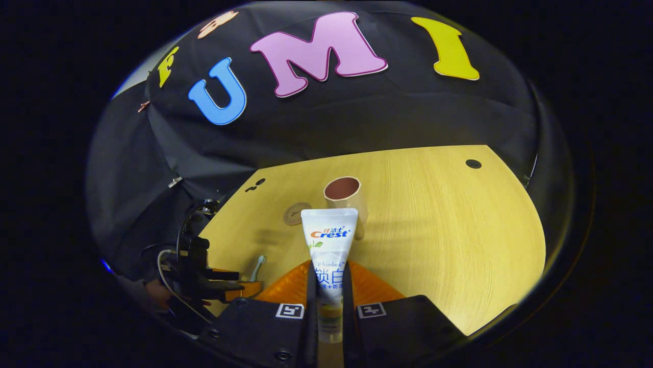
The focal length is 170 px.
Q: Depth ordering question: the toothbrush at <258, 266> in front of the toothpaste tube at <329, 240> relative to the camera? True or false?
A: False.
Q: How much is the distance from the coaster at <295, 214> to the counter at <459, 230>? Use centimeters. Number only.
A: 40.8
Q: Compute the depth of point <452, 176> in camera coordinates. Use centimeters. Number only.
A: 33.6
